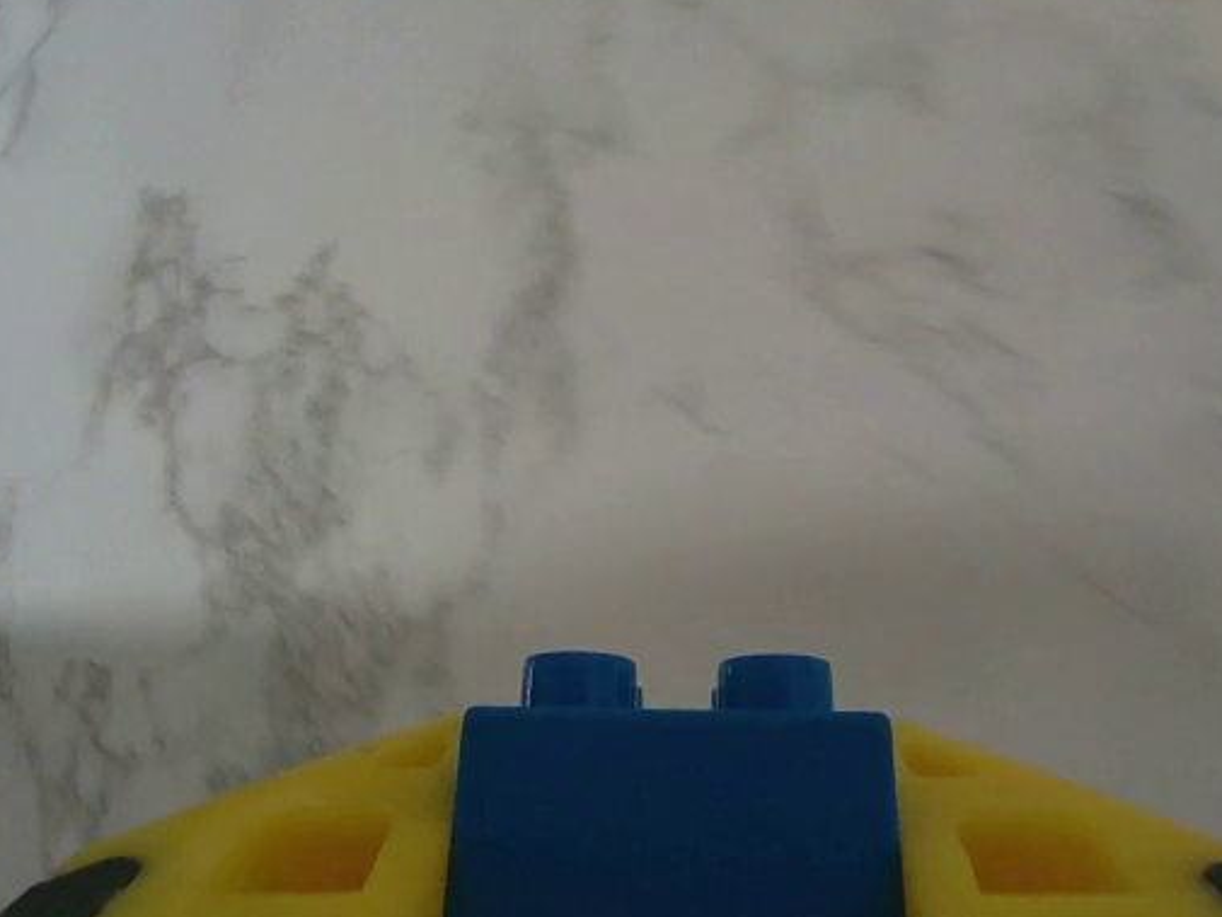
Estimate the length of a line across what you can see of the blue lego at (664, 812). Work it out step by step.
Physical size ≈ 3.2 cm
Endpoints: (456, 812), (896, 812)
Apparent size = 896 - 456 = 440 px
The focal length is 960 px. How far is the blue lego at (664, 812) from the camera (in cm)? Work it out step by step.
Depth = focal length · physical size / apparent size = 960 · 3.2 / 440 = 7.0 cm
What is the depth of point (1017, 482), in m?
0.18
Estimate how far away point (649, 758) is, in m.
0.07
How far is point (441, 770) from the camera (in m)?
0.08
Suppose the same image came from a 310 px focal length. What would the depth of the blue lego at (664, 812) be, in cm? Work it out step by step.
Depth = focal length · physical size / apparent size = 310 · 3.2 / 440 = 2.3 cm
